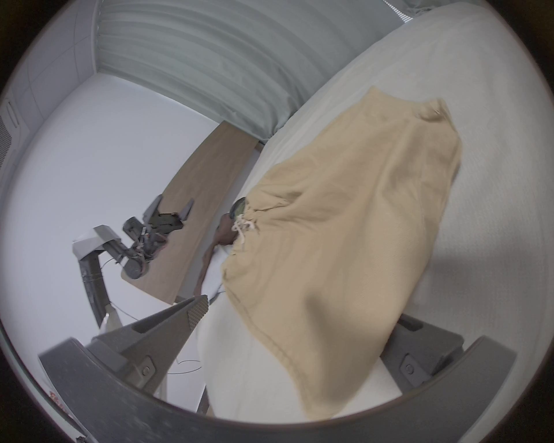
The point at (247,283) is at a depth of 28 cm.
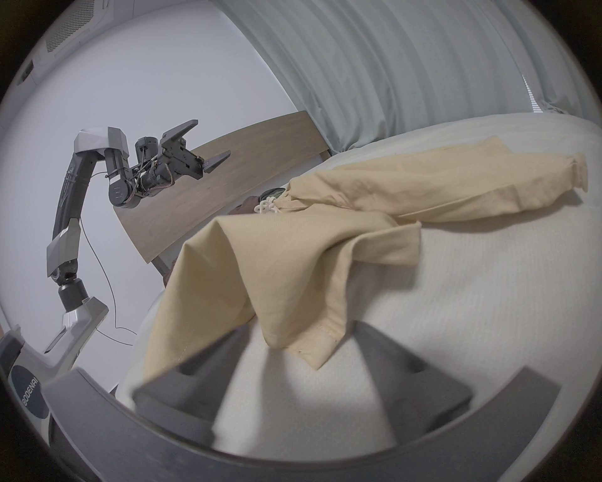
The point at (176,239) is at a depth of 73 cm.
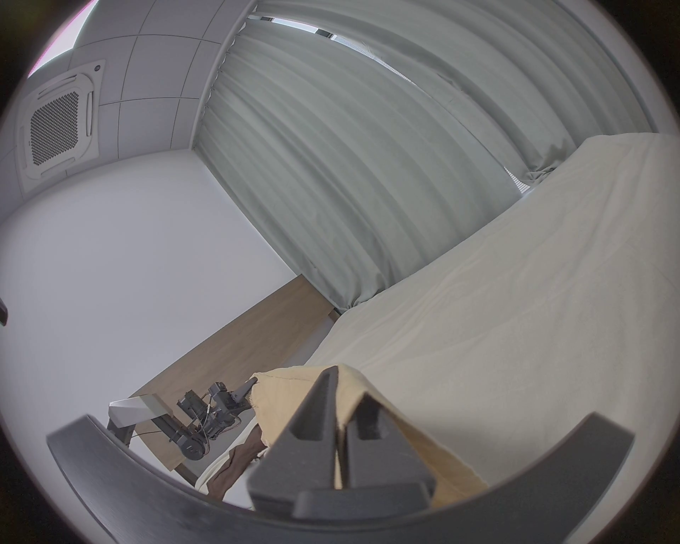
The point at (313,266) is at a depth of 146 cm.
